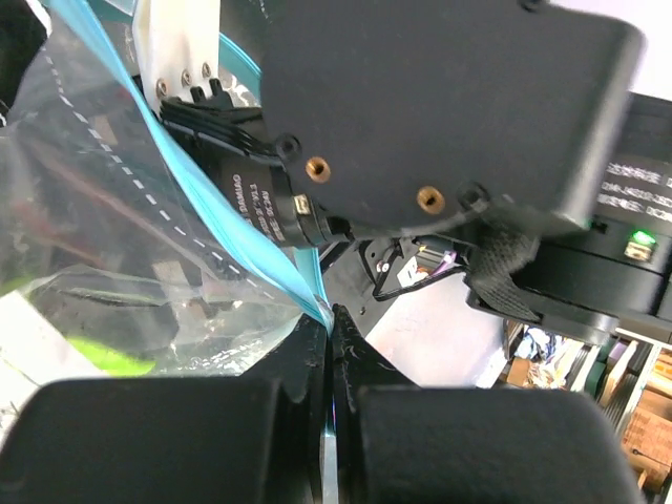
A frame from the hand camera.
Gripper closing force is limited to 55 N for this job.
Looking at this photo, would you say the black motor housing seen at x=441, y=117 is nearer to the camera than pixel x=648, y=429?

Yes.

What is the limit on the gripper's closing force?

55 N

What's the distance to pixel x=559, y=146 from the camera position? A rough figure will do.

About 0.08 m.

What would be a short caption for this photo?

Robot gripper pinching a clear zip bag

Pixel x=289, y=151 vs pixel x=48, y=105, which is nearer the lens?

Pixel x=289, y=151.

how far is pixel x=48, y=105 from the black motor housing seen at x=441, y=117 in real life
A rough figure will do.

About 0.20 m.

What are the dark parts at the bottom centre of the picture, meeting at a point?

Gripper fingers

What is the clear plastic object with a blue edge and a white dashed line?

A resealable plastic bag

